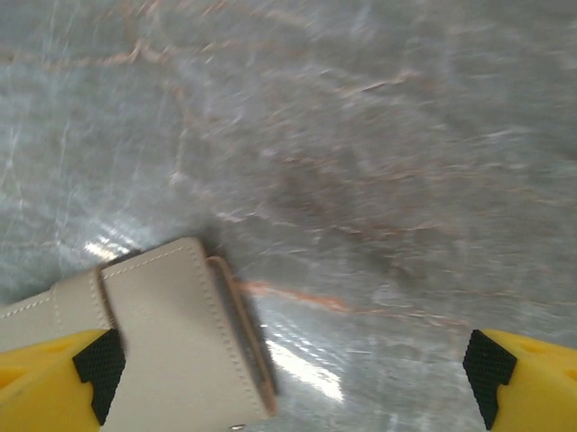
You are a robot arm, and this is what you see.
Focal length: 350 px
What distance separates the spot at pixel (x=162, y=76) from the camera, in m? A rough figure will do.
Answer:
0.14
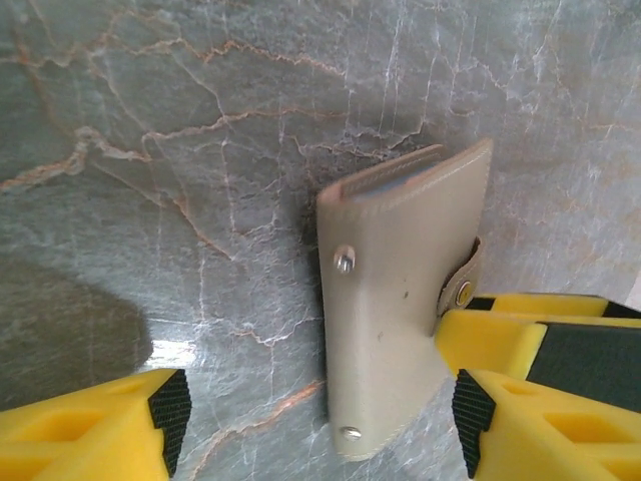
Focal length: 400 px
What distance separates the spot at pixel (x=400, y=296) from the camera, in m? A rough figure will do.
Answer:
0.12
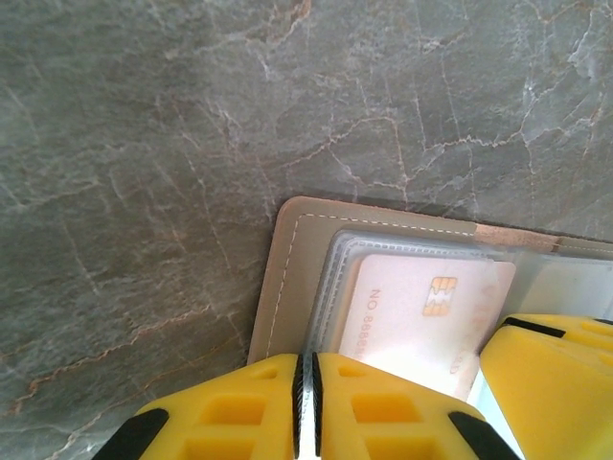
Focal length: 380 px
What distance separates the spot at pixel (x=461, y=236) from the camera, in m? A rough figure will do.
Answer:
0.11
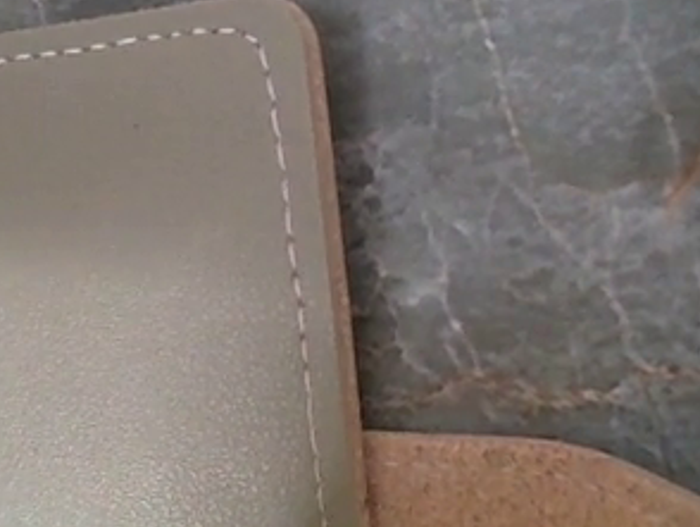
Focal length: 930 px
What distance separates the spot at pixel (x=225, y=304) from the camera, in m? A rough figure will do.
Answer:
0.09
